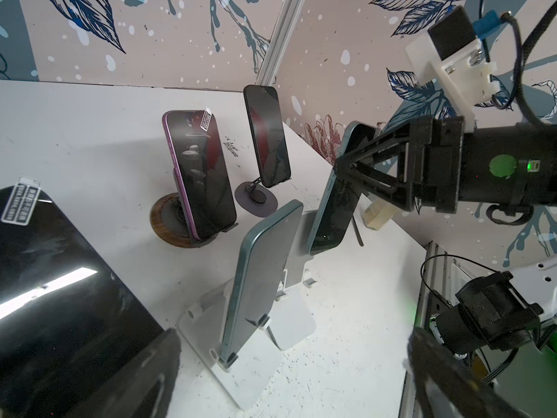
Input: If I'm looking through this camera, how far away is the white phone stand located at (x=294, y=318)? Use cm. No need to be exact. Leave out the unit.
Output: 32
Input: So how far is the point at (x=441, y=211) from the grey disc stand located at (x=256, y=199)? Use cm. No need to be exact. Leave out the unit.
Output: 32
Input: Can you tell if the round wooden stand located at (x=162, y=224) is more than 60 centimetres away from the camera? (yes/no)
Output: no
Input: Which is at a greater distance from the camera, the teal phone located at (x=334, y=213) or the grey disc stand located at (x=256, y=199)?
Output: grey disc stand
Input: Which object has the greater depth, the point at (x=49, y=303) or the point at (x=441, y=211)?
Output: point at (x=441, y=211)
